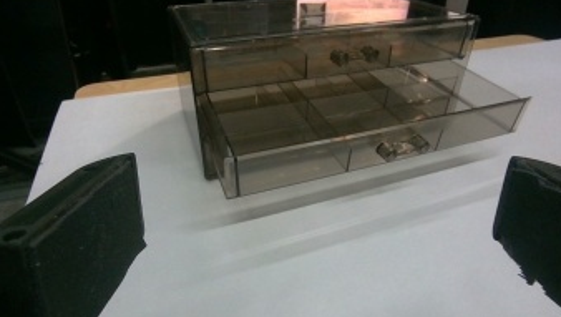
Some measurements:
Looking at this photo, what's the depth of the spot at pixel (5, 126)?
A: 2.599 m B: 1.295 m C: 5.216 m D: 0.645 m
B
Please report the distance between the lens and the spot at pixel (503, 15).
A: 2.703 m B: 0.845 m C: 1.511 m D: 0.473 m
C
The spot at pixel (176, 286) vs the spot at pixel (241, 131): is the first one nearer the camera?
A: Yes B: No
A
